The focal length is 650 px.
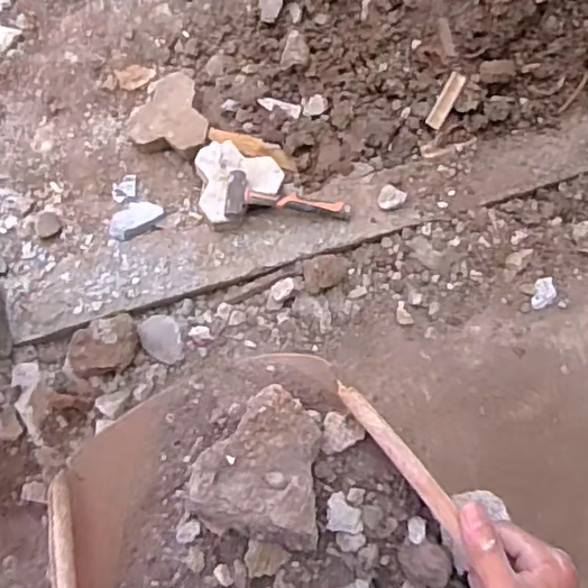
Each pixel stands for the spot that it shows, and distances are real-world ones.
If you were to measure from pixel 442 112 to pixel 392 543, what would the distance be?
118.9cm

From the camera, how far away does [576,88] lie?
1503mm

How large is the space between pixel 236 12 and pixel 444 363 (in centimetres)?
98.3

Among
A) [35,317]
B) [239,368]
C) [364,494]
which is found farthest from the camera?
[35,317]

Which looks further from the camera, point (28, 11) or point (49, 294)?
point (28, 11)

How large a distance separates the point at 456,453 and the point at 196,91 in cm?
103.7

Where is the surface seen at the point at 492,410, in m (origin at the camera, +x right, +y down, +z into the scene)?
(0.428, 0.246, 1.403)

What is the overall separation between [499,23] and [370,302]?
0.69 metres

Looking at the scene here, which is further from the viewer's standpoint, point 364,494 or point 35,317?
point 35,317

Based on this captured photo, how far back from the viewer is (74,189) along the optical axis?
1602 millimetres

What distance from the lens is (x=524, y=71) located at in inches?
58.26

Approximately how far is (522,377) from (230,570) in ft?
3.46

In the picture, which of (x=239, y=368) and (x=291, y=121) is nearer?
(x=239, y=368)

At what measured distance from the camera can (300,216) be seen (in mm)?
1504

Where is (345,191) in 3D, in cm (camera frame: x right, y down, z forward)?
(12.3, -24.3, 151.7)

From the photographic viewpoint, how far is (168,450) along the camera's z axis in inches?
21.74

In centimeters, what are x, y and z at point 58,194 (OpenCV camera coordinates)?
(-56.6, -24.5, 160.2)

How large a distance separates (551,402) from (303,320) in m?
0.56

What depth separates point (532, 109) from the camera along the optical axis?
1.50 meters

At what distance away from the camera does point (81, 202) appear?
5.225ft

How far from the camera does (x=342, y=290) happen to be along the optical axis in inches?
58.22

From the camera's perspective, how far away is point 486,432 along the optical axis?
1.39 metres

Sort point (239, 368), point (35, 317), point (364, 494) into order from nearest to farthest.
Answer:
point (364, 494) < point (239, 368) < point (35, 317)
